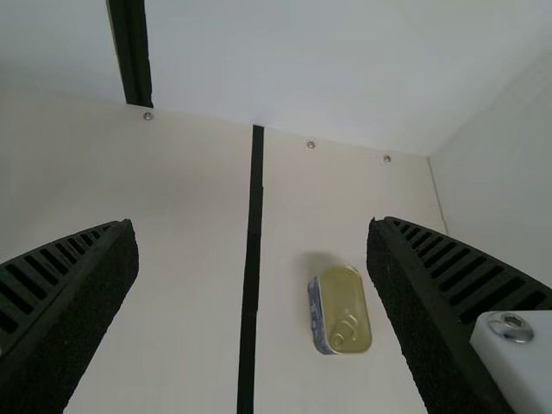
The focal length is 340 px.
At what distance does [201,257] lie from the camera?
423 mm

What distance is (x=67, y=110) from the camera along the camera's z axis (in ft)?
1.563

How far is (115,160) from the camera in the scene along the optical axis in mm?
458

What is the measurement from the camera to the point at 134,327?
14.52 inches

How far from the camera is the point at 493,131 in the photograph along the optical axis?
478 mm

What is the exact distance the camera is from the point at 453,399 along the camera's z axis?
0.203ft

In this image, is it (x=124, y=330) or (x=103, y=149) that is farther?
(x=103, y=149)

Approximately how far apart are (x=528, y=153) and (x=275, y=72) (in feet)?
1.117

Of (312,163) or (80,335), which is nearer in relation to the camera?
(80,335)

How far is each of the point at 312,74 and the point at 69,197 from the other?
1.159ft

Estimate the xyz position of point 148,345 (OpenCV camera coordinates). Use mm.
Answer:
(-138, 150, 363)

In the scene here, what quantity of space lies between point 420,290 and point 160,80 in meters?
0.481

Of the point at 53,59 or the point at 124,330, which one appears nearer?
the point at 124,330

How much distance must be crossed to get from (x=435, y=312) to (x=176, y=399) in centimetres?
35.4

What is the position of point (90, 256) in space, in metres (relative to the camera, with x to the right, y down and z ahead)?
(-0.050, 0.013, 0.090)

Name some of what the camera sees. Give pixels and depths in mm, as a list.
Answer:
- gold-lidded tin [346,306]: 389 mm

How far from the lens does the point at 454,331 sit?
6.6cm

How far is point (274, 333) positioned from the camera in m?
0.402
